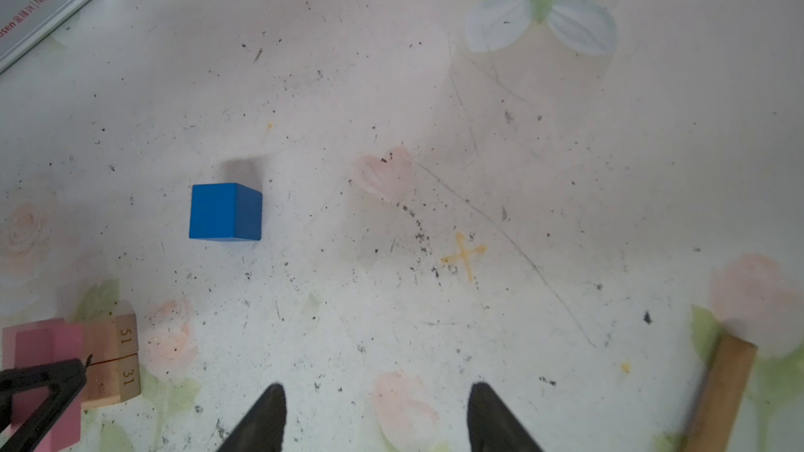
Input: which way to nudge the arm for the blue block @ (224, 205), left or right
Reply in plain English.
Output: Left, as far as I can tell.
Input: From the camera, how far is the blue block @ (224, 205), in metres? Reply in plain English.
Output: Its depth is about 0.186 m.
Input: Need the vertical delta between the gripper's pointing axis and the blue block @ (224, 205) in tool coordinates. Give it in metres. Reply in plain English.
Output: Roughly 0.010 m up.
